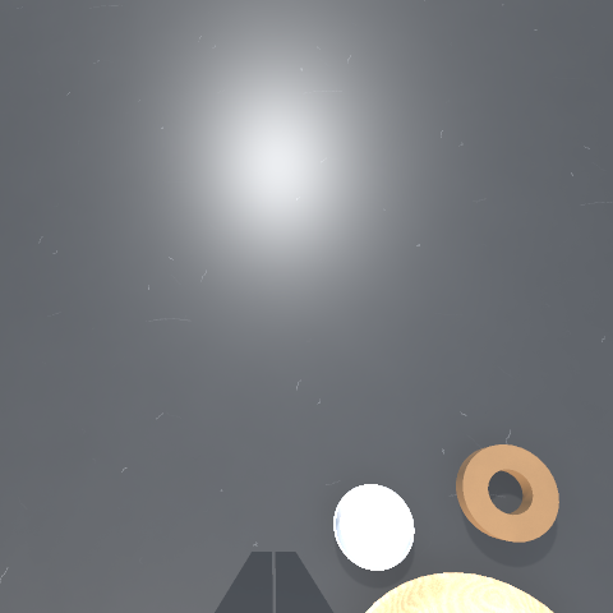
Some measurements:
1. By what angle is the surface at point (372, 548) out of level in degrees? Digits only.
0
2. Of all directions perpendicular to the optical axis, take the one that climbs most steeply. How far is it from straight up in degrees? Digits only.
70
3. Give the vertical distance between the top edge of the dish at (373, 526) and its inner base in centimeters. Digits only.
1.1
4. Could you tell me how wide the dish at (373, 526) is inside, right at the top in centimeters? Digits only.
5.7
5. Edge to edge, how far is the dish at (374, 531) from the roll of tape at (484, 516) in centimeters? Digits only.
4.1
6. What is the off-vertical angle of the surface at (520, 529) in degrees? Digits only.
90
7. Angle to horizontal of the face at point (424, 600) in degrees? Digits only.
39
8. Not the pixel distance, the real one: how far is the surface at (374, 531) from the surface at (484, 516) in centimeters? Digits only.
8.1
